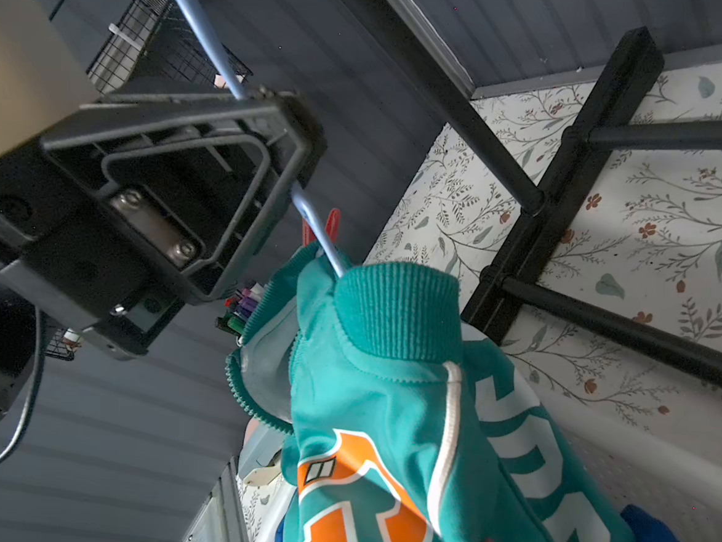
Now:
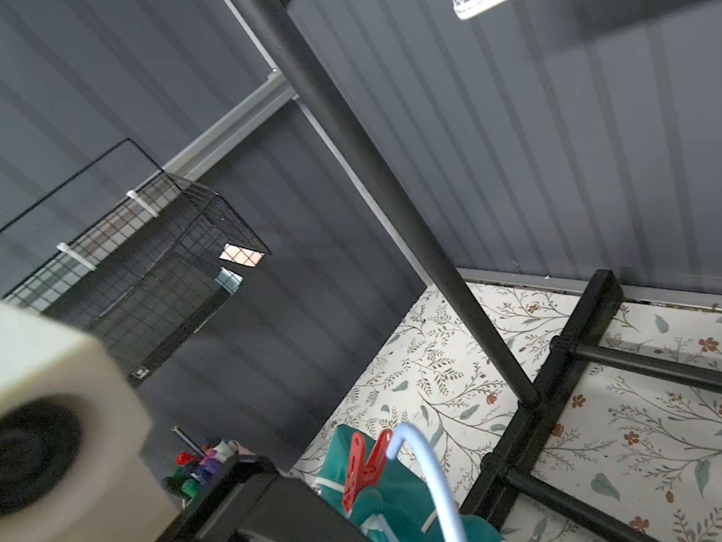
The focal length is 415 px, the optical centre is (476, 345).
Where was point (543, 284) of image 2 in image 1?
[574, 78]
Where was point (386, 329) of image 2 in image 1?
[412, 170]
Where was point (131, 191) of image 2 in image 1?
[115, 26]
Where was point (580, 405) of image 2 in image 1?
[595, 205]
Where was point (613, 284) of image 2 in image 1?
[647, 47]
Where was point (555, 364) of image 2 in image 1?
[565, 159]
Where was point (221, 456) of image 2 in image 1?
[254, 294]
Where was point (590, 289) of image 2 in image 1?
[615, 56]
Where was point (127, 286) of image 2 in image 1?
hidden
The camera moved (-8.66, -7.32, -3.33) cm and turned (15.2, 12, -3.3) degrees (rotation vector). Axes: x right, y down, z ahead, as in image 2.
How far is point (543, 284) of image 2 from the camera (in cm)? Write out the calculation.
Same point in image 1: (574, 78)
Lens distortion: small, but non-square pixels can throw off triangulation
Estimated depth ~ 63.8 cm
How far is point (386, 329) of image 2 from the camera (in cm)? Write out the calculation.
Same point in image 1: (412, 170)
Lens distortion: small, but non-square pixels can throw off triangulation
Estimated depth ~ 79.4 cm
